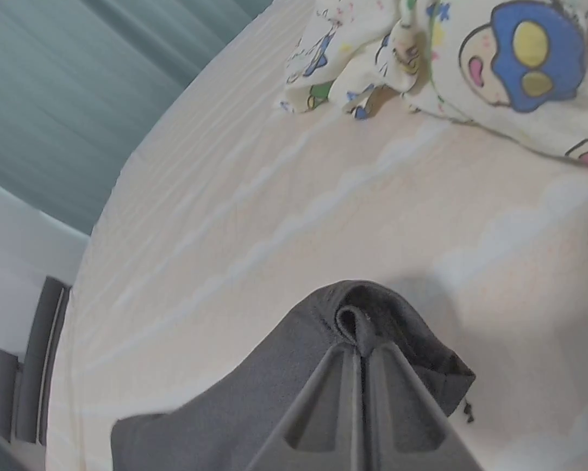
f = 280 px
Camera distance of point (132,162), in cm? Around 115.2cm.
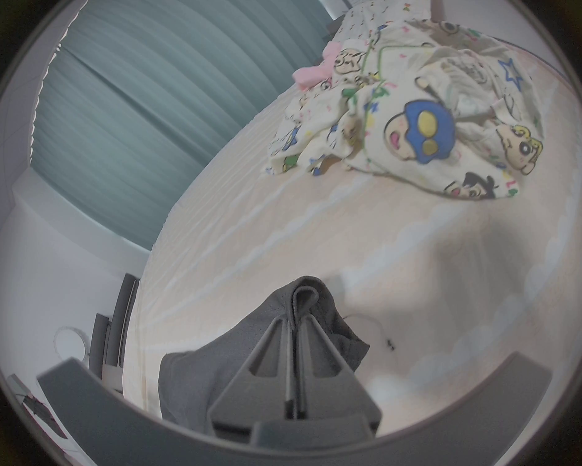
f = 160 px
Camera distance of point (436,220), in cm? Around 8.9cm.
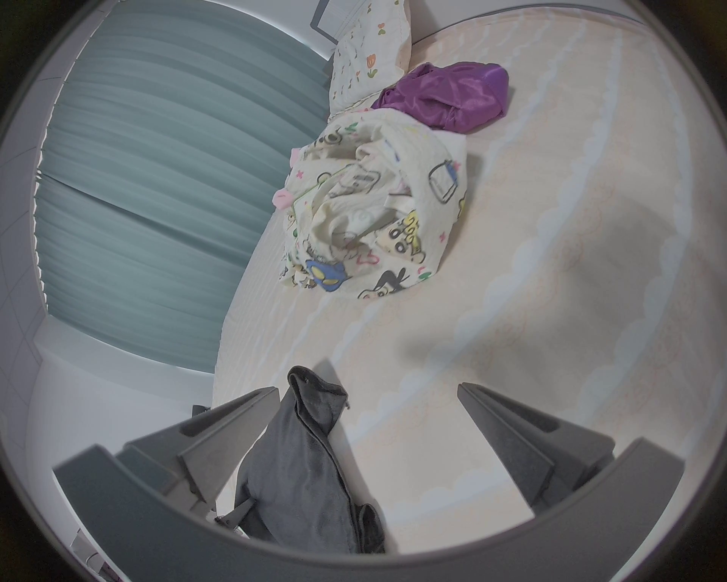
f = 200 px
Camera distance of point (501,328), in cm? Around 10.0cm.
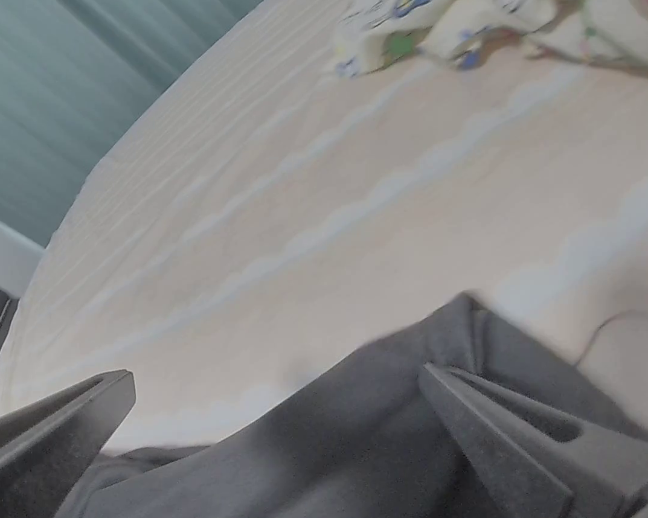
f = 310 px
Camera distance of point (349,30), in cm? Around 22.5cm.
